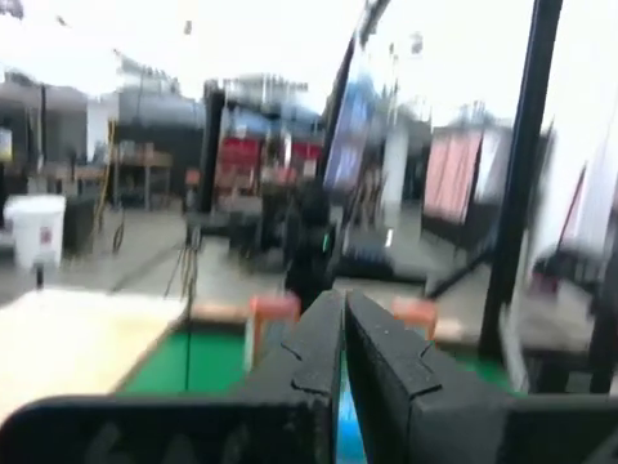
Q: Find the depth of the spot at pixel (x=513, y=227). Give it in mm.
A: Roughly 760 mm.
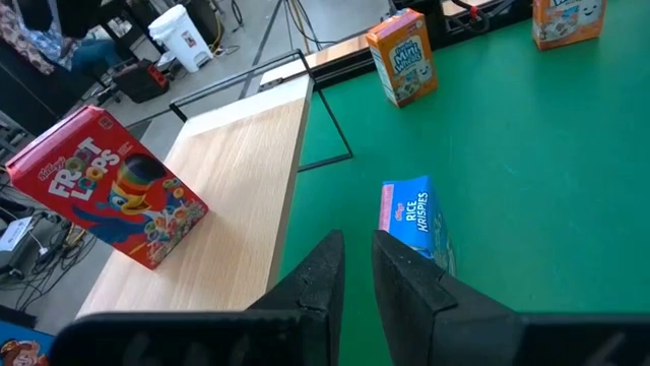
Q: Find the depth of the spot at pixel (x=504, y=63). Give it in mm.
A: Roughly 493 mm.
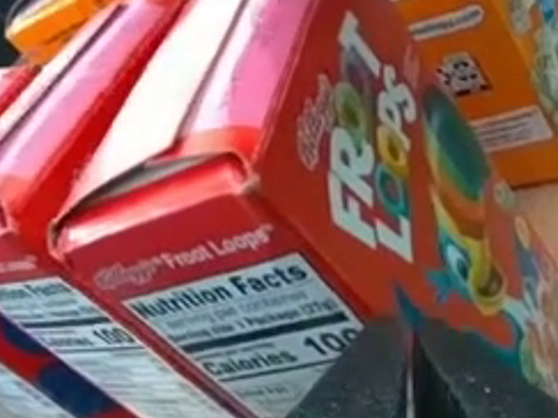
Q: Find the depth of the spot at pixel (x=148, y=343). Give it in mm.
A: Roughly 152 mm.
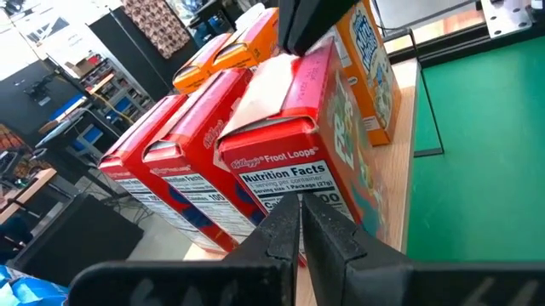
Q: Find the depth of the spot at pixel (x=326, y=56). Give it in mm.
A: Roughly 122 mm.
